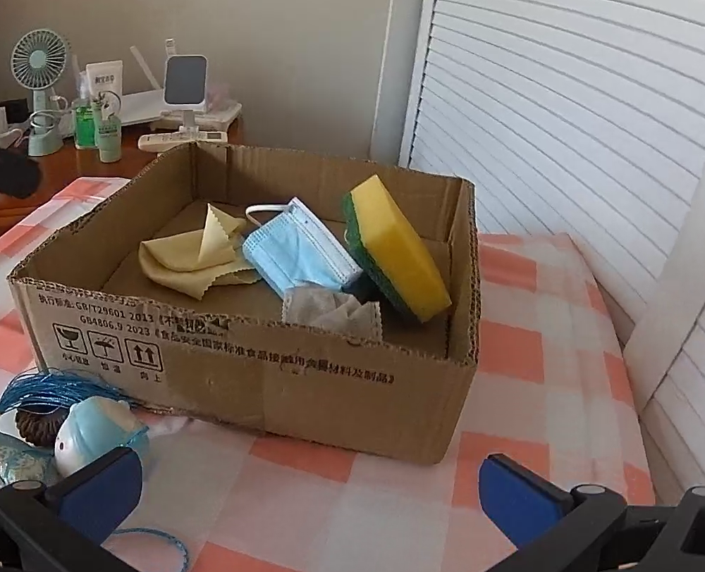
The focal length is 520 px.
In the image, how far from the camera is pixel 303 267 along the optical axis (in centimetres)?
33.9

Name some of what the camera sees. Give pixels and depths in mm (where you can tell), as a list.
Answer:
- brown ring (38, 425)
- light blue round toy (98, 432): 216 mm
- patterned cloth (6, 450): 203 mm

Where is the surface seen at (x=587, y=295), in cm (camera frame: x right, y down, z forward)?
(21.4, 0.5, 44.4)

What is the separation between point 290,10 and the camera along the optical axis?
90.2 centimetres

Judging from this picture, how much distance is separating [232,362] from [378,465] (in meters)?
0.10

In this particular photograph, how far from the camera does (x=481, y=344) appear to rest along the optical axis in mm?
368

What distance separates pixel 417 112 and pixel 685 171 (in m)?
0.68

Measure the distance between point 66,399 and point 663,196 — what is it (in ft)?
1.57

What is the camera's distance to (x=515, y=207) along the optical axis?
26.06 inches

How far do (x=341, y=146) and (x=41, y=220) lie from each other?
736mm

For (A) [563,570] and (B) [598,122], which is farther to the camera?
(B) [598,122]

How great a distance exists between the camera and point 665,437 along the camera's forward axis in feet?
1.14

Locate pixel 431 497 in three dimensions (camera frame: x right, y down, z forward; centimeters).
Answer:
(4.3, 11.0, 25.7)

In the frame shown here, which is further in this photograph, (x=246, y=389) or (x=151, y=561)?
(x=246, y=389)

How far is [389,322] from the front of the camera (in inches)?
13.61

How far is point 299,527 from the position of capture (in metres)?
0.24

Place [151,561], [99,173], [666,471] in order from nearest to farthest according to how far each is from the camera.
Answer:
[151,561]
[666,471]
[99,173]

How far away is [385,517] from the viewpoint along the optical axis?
0.807 feet
